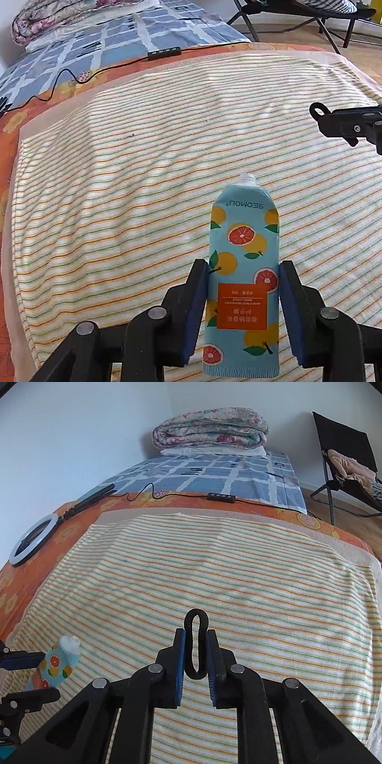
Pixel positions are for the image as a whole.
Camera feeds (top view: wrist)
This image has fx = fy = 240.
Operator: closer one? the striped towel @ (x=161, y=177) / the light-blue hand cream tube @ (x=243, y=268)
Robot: the light-blue hand cream tube
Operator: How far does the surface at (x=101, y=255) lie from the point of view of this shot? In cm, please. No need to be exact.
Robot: 19 centimetres
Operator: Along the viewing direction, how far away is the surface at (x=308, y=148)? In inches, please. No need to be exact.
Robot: 10 inches
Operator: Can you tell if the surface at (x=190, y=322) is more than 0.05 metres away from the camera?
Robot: yes
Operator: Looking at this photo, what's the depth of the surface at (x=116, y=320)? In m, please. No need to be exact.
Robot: 0.16 metres
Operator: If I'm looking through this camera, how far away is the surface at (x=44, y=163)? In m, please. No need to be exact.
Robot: 0.27 metres
